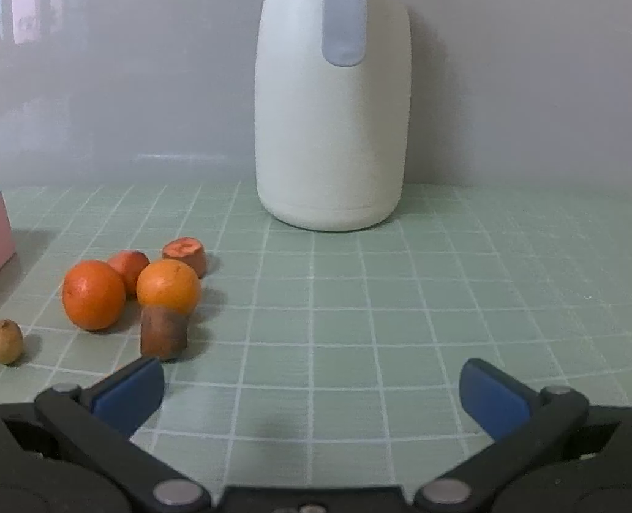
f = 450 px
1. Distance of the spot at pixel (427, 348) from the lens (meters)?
0.256 meters
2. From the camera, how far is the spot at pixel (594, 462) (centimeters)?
5.7 centimeters
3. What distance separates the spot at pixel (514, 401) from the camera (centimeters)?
9.7 centimeters
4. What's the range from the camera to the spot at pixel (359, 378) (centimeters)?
23.5 centimeters
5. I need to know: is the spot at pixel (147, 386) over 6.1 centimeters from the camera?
yes
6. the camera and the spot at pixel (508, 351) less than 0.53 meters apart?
yes
